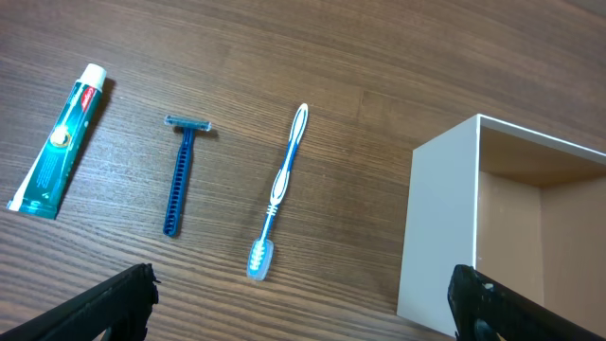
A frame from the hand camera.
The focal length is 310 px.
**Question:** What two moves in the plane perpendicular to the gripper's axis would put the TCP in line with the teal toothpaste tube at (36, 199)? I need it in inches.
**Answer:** Aligning the claw with the teal toothpaste tube at (36, 199) in gripper coordinates takes 8.9 in left and 2.5 in down.

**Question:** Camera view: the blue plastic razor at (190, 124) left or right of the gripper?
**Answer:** That's left.

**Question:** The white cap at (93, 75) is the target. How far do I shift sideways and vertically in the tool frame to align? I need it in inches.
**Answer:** The alignment correction needed for the white cap at (93, 75) in the gripper frame is 7.7 in left and 1.1 in up.

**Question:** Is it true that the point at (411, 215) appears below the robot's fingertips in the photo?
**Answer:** Nope.

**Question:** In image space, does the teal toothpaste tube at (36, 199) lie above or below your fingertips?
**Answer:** In the 2D image, the teal toothpaste tube at (36, 199) is above the fingertips.

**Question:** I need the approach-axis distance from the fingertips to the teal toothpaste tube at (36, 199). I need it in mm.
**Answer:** Around 151 mm to go.

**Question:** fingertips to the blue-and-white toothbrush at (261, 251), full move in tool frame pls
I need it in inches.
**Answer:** The hand-frame displacement from the fingertips to the blue-and-white toothbrush at (261, 251) is 1.4 in left, 4.5 in down and 5.7 in forward.

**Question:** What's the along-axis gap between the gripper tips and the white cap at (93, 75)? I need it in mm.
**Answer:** Still 223 mm.

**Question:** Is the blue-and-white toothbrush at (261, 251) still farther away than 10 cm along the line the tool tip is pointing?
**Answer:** Yep.

